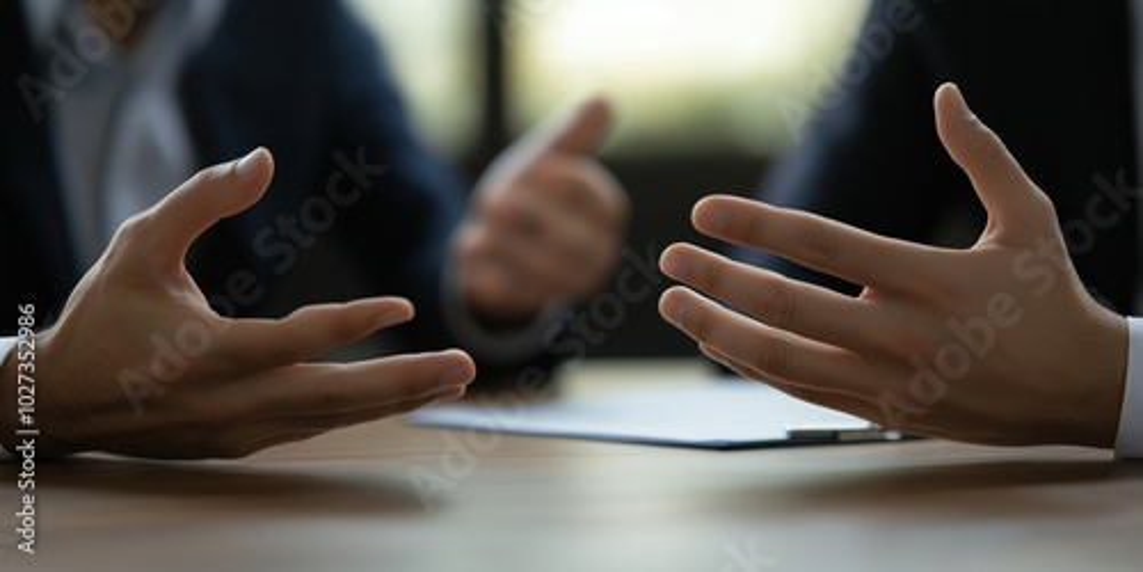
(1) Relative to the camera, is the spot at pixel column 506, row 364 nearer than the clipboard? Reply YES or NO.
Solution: NO
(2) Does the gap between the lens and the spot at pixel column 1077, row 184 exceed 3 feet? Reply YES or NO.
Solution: YES
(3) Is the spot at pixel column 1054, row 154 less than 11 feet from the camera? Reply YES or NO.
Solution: YES
